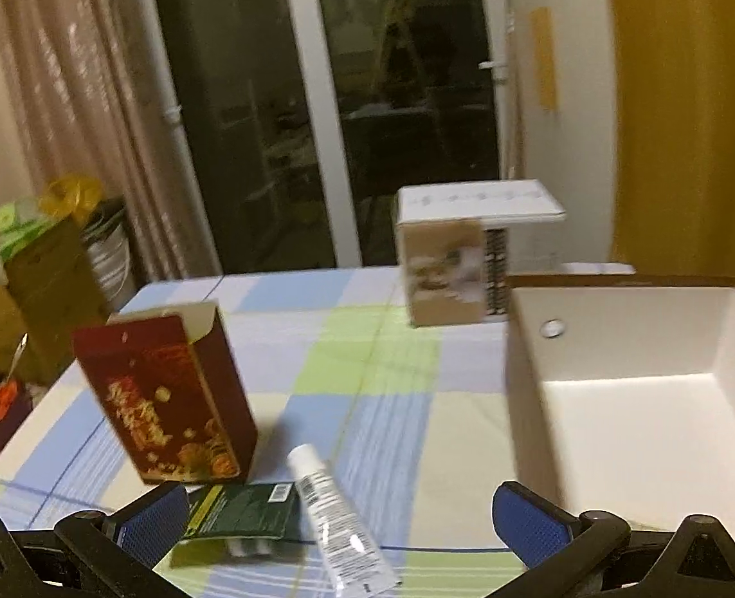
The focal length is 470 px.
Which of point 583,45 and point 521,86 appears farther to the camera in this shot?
point 521,86

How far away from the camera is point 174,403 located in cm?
34.6

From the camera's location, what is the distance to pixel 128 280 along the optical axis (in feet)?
5.12

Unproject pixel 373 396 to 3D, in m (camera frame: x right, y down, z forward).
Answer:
(0.007, 0.097, 0.476)

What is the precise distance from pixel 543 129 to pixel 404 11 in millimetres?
898

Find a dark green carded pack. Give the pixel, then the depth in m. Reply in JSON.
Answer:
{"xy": [242, 514], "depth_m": 0.336}

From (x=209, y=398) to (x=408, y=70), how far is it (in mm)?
1668

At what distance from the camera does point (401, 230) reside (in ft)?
1.71

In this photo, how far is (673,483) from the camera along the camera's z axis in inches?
12.70

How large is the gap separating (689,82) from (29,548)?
0.78 metres

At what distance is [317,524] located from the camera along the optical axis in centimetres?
32.7

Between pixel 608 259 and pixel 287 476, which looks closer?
pixel 287 476

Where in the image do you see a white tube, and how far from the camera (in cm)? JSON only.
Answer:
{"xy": [341, 533], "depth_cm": 32.0}

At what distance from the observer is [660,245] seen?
641 millimetres

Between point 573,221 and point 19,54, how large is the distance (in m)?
2.01

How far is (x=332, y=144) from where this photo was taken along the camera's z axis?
1.65 metres

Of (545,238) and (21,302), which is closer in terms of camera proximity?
(545,238)

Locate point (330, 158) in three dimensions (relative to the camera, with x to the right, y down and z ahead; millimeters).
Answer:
(-125, -508, 1683)

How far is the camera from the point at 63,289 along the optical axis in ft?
3.97
